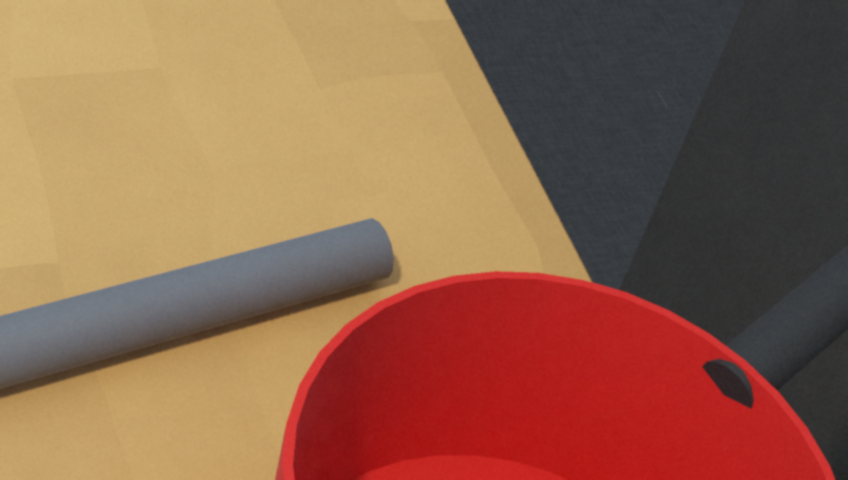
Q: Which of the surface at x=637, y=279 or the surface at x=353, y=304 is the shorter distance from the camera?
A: surface at x=353, y=304
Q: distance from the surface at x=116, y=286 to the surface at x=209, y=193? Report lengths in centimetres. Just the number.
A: 8.8
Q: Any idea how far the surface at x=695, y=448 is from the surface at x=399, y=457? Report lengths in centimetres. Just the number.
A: 10.4
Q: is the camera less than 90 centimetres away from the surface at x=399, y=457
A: Yes.
